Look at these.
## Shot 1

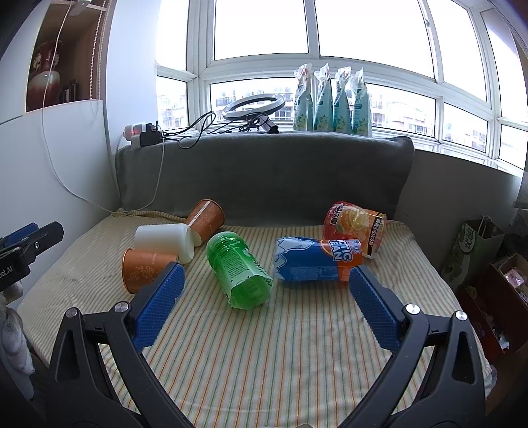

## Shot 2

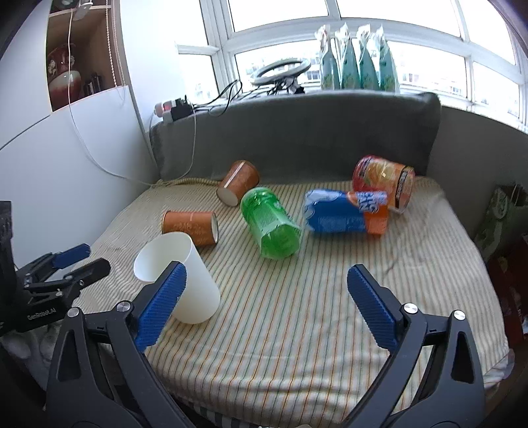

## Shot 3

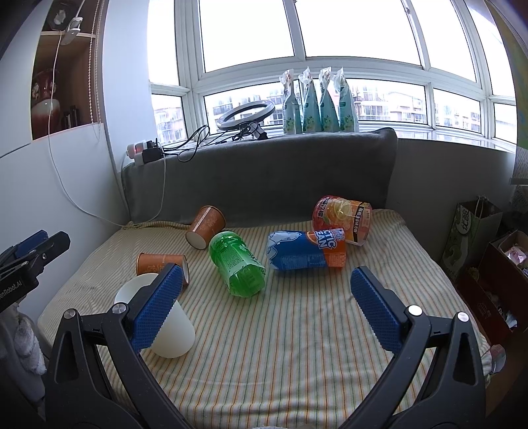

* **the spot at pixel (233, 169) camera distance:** 20.1 inches
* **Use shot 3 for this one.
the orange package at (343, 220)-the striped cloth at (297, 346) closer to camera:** the striped cloth
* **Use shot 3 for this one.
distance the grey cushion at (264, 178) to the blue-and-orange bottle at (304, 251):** 10.2 inches
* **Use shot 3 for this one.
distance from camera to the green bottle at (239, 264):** 10.9 inches
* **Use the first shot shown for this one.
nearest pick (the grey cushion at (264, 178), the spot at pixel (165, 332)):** the spot at pixel (165, 332)
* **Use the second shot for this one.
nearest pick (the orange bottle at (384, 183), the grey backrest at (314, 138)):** the orange bottle
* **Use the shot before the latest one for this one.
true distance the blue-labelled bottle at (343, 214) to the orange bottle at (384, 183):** 3.7 inches
